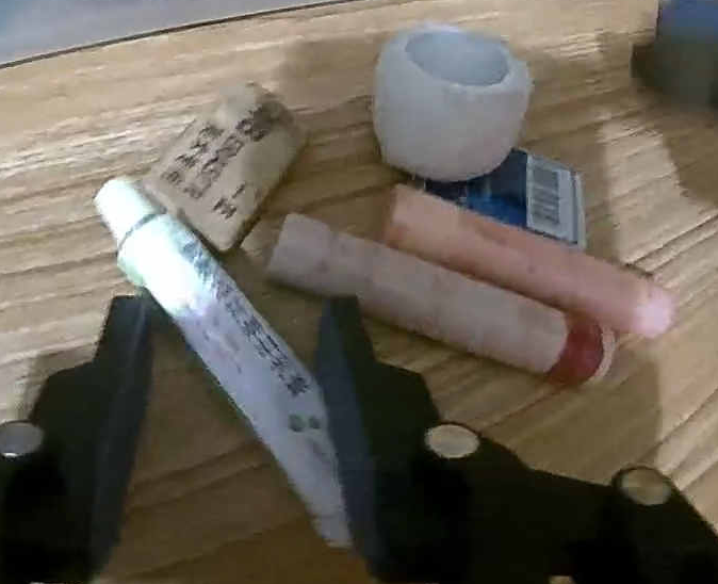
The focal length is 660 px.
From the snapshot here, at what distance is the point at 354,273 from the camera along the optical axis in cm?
13.6

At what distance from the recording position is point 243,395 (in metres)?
0.12

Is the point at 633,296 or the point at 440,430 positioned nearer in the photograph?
the point at 440,430

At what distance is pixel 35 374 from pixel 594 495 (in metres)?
0.10

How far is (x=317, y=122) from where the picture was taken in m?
0.17

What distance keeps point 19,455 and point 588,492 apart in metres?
0.07

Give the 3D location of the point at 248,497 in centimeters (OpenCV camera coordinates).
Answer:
(-2.0, 4.1, 12.4)

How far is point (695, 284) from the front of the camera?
0.615 ft

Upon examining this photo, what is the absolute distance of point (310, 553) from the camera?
4.83 inches

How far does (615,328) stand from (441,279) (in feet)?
0.18

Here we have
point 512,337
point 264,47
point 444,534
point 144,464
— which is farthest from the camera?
point 264,47

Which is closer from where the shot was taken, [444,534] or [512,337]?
[444,534]

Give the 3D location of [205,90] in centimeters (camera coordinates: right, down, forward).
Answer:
(-3.9, -5.1, 15.8)

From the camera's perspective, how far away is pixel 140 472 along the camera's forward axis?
11.8 cm

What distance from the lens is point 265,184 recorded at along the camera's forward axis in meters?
0.14

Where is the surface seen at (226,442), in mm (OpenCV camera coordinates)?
(-25, 30, 126)

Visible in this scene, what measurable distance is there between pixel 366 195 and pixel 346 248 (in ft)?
0.10

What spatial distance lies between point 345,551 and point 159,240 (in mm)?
73

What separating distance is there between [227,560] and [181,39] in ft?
0.43

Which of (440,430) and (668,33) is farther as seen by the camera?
(668,33)

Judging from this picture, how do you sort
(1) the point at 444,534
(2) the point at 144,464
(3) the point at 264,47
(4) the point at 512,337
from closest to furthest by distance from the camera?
(1) the point at 444,534 < (2) the point at 144,464 < (4) the point at 512,337 < (3) the point at 264,47

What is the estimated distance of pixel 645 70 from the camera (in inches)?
5.05

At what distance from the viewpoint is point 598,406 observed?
158 mm
